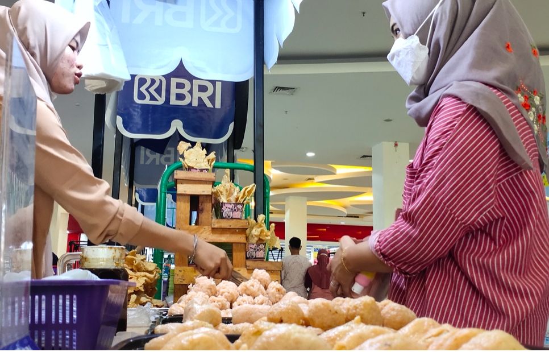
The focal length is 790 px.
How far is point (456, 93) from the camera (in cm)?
178.6
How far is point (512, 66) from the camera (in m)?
1.84
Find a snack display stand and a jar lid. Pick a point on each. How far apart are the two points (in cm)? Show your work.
Snack display stand: pixel (207, 222), depth ≈ 250.3 cm
Jar lid: pixel (102, 256), depth ≈ 166.2 cm
Difference in the image plane ≈ 15.2 cm
Depth difference = 250.3 − 166.2 = 84.1 cm
Total distance = √(difference in the image plane² + depth difference²) = √(15.2² + 84.1²) = 85.5 cm
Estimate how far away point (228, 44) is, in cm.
323.7
